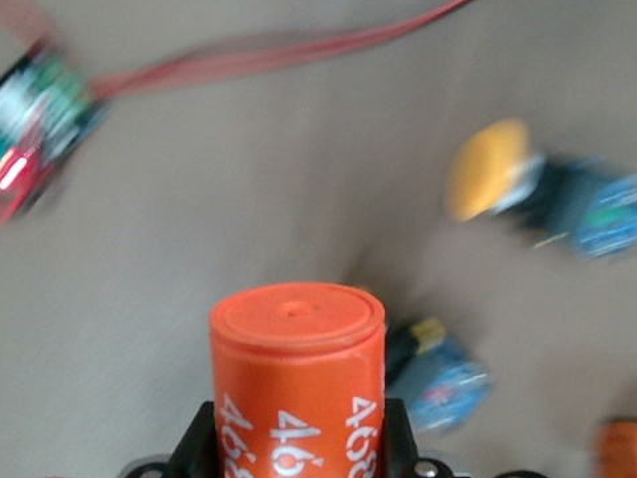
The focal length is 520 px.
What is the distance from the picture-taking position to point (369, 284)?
0.245m

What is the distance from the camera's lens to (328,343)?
11.9 centimetres

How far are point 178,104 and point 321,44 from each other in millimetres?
65

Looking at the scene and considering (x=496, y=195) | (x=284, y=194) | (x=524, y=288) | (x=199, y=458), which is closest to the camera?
(x=199, y=458)

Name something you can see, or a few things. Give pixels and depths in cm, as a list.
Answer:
- orange cylinder (297, 406): 12.0 cm

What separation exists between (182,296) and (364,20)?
14.6 centimetres

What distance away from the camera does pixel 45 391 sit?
0.253 meters

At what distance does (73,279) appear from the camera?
0.237 meters

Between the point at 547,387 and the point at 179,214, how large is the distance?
0.678 ft

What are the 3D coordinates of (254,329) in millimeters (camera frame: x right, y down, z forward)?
(-15, 22, 125)

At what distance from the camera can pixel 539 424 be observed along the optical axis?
27.5 cm

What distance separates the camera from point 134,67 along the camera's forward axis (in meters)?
0.210

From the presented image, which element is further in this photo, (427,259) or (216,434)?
(427,259)

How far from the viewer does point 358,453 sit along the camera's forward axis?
0.128m

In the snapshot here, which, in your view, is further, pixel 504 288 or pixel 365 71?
pixel 504 288

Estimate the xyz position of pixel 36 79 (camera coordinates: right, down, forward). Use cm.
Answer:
(-10.9, -6.2, 20.0)

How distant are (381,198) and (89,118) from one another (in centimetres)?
12.7

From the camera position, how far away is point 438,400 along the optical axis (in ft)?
0.761
